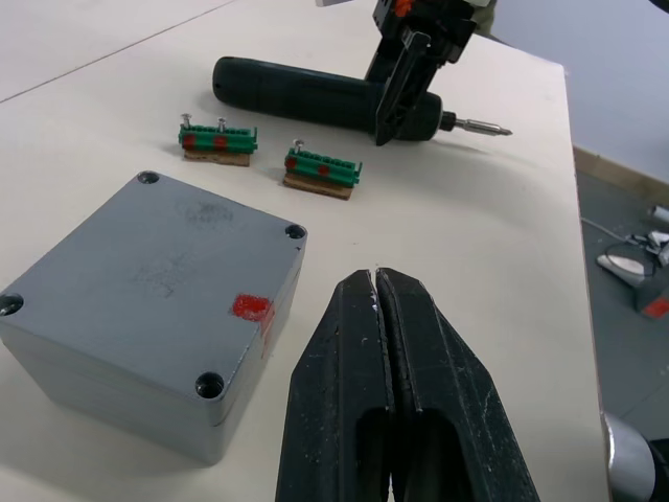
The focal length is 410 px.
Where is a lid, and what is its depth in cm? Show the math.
Position in the image: (152, 267)
Endpoints: (56, 246), (265, 316)
Size in pixels = sqrt((265 - 56)^2 + (316 - 246)^2) = 220 px
Physical size ≈ 7.3 cm
Depth = focal length * physical size / size in pixels = 410 * 7.3 / 220 = 13.6 cm
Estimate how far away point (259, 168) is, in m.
0.272
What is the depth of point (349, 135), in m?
0.315
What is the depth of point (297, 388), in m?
0.063
